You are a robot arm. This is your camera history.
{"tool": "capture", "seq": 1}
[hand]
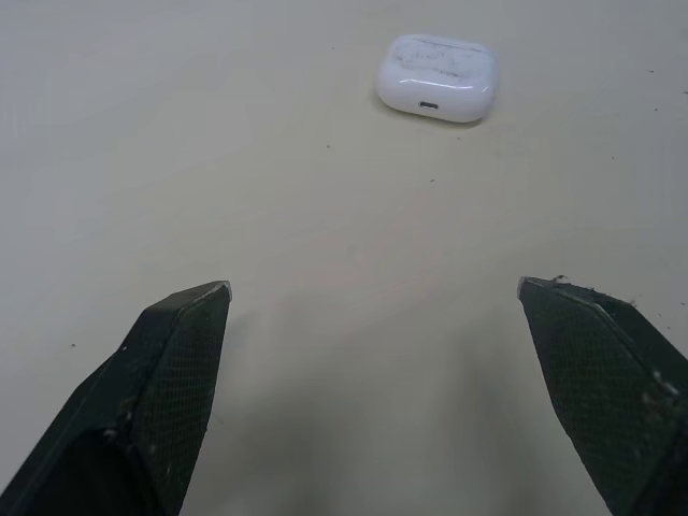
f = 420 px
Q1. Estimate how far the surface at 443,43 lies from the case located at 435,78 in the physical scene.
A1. 2.2 centimetres.

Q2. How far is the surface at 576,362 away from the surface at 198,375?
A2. 7.0 centimetres.

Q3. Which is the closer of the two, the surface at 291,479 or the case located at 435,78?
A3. The surface at 291,479.

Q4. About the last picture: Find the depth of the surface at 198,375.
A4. 7.8 centimetres.

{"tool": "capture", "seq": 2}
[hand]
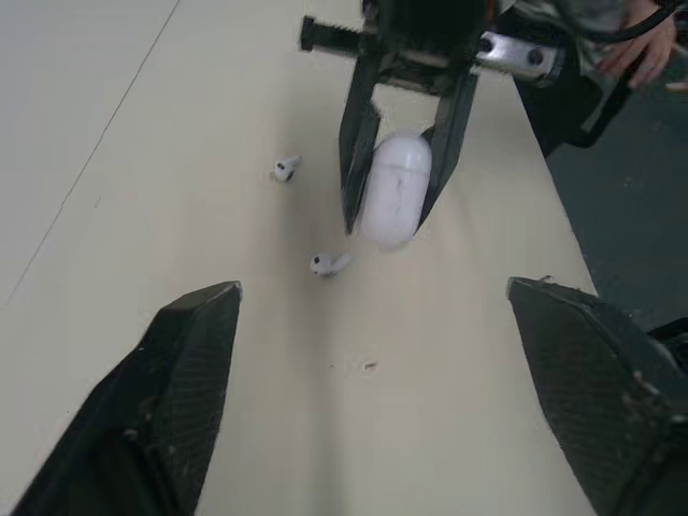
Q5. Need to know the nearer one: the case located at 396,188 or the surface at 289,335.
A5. The case located at 396,188.

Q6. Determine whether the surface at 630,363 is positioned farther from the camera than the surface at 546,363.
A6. No.

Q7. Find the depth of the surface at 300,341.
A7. 23.5 centimetres.

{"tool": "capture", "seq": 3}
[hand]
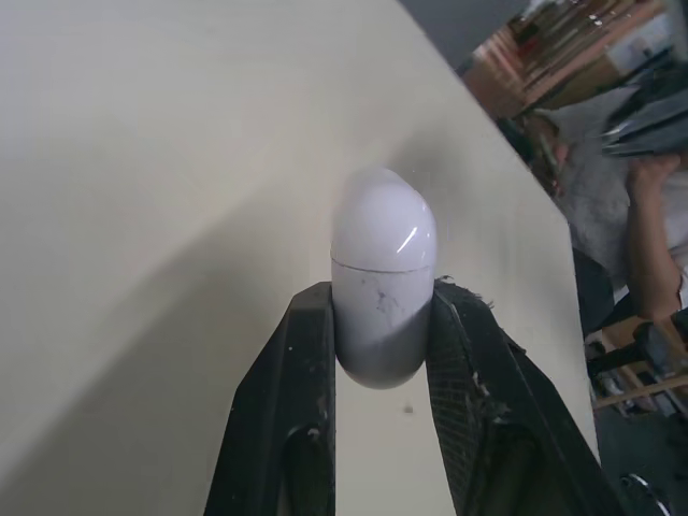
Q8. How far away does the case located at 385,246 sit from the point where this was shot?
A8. 7.4 centimetres.

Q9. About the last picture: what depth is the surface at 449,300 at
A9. 7.9 centimetres.

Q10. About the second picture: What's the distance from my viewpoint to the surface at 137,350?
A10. 6.9 centimetres.

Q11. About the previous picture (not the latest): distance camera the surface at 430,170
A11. 15.4 centimetres.

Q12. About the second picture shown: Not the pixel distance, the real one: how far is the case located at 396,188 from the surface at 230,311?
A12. 7.6 centimetres.

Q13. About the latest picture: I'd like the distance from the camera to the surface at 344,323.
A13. 8.0 centimetres.

